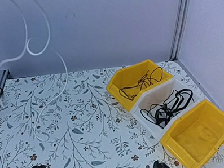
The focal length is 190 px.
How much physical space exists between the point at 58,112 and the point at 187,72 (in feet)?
1.755

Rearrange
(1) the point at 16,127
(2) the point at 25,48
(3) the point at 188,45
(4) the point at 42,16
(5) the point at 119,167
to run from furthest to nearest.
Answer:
1. (3) the point at 188,45
2. (2) the point at 25,48
3. (4) the point at 42,16
4. (1) the point at 16,127
5. (5) the point at 119,167

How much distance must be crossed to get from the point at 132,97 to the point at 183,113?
0.625 feet

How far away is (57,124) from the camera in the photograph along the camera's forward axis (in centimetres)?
51.6

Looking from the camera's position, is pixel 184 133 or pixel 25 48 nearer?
pixel 184 133

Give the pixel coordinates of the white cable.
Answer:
(48,32)

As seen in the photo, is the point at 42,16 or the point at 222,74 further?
the point at 42,16

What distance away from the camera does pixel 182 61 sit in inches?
32.04

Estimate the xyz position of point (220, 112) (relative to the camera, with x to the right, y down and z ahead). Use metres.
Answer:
(0.293, 0.078, 0.462)

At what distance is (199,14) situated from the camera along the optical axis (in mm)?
642

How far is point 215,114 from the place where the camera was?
47.5 centimetres

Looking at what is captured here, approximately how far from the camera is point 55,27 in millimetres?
663

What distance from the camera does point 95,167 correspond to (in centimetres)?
42.0

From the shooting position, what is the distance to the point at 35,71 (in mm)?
752

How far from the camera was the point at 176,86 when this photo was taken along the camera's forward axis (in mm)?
571

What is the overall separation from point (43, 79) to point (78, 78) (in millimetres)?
132

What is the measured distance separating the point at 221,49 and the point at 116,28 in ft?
1.295

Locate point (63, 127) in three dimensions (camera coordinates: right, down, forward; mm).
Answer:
(-132, 121, 508)
